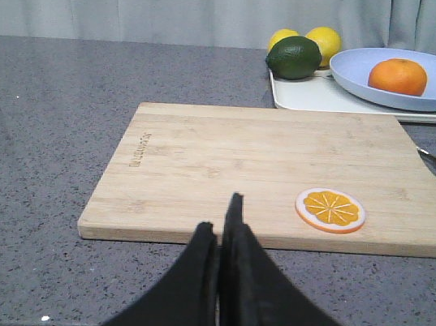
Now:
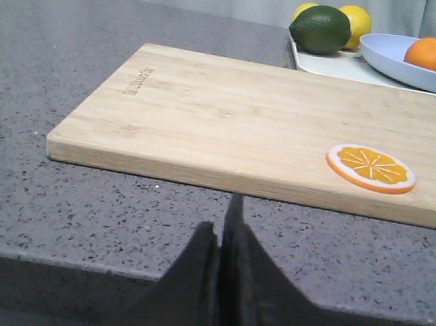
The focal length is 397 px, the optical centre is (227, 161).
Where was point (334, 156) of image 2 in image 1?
[301, 204]
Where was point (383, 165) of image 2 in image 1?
[340, 207]
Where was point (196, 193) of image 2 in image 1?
hidden
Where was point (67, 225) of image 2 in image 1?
[104, 296]
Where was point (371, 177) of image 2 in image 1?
[329, 221]
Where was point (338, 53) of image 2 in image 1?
[314, 74]
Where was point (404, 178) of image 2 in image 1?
[356, 218]
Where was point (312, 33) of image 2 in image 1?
[286, 63]
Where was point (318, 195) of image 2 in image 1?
[289, 241]
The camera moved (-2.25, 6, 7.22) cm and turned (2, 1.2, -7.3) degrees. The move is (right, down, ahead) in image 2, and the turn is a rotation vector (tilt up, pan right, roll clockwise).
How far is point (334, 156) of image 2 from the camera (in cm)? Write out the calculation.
Match in image 1: (301, 204)
Lens distortion: small
Corrected for the turn = (301, 204) rotated by (-2, -1.2, 7.3) degrees = (286, 226)
Shift in y = 226 − 156 = 70 px
Pixels from centre = 226 − 161 = 65 px
Depth = (focal length × move down − pixels from centre × move ahead) / shift = (397 × 6 − 65 × 7.22) / 70 = (2382 − 469.3) / 70 = 1912.7 / 70 = 27.3 cm
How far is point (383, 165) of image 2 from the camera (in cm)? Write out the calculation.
Match in image 1: (340, 207)
Lens distortion: small
Corrected for the turn = (340, 207) rotated by (-2, -1.2, 7.3) degrees = (324, 234)
Shift in y = 234 − 165 = 69 px
Pixels from centre = 234 − 161 = 73 px
Depth = (focal length × move down − pixels from centre × move ahead) / shift = (397 × 6 − 73 × 7.22) / 69 = (2382 − 527.06) / 69 = 1854.94 / 69 = 26.9 cm
